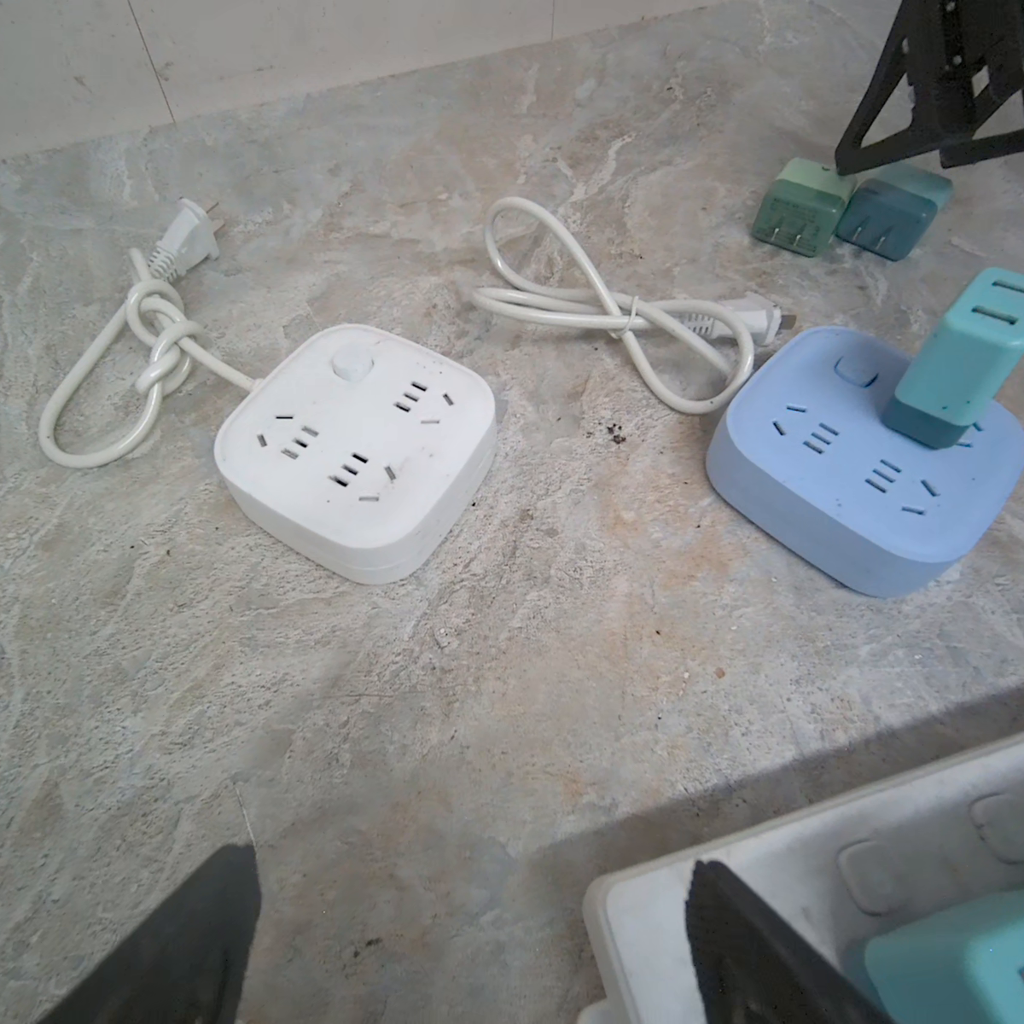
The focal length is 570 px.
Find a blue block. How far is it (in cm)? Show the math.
Pixel: (894, 204)
Edges: (857, 190), (928, 226)
Apparent span = √((928 - 857)² + (226 - 190)²) = 80 px
Real span ≈ 4.1 cm
Depth = focal length · real span / apparent span = 570 · 4.1 / 80 = 29.2 cm
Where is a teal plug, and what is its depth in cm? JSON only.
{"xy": [968, 357], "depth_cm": 19.2}
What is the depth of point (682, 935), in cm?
14.5
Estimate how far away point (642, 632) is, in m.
0.22
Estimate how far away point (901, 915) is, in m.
0.15
